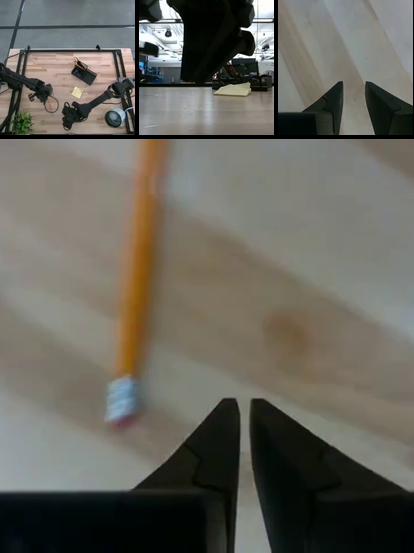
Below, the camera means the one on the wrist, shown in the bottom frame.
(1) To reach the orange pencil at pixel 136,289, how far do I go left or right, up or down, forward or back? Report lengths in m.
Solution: left 0.036; up 0.031; forward 0.030
